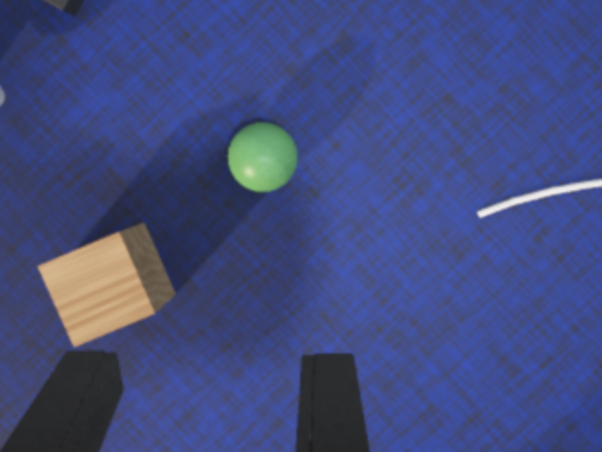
Question: Could you estimate how far the block at pixel (108, 284) is from the camera?
1: 24 centimeters 2: 37 centimeters
Answer: 2

Question: Could you estimate how far the ball at pixel (262, 156) is from the camera?
1: 36 centimeters 2: 23 centimeters
Answer: 1

Question: Could you estimate how far point (502, 85) is from the camera?
1: 39 centimeters 2: 69 centimeters 3: 124 centimeters
Answer: 1

Question: Could you estimate how far point (434, 438) is from the camera?
1: 11 centimeters 2: 42 centimeters 3: 21 centimeters 4: 6 centimeters
Answer: 2

Question: Could you estimate how far point (460, 202) is from the camera?
1: 22 centimeters 2: 71 centimeters 3: 40 centimeters
Answer: 3

Question: Could you estimate how far point (324, 105) is from the camera?
1: 28 centimeters 2: 40 centimeters 3: 19 centimeters 4: 57 centimeters
Answer: 2

Question: How far into the scene is point (595, 414), counting from the camera?
1: 41 centimeters 2: 75 centimeters
Answer: 1

Question: What distance is there between the block at pixel (108, 284) and the ball at pixel (262, 156)?
1: 11 centimeters 2: 5 centimeters
Answer: 1

